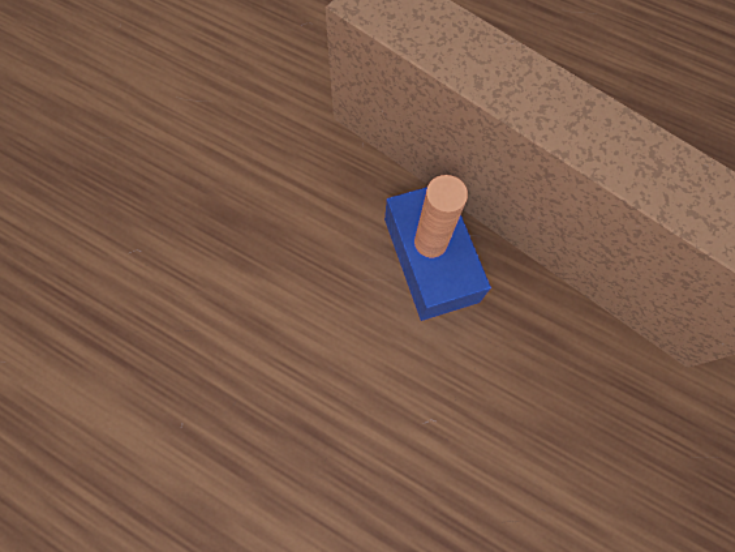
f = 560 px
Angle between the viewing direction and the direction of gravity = 18 deg
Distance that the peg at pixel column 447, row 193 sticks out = 5.8 centimeters
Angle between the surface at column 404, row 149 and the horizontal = 90 deg
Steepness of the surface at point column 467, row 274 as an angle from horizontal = 0 deg
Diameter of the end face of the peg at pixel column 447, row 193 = 1.7 centimeters
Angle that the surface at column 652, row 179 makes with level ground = 0 deg
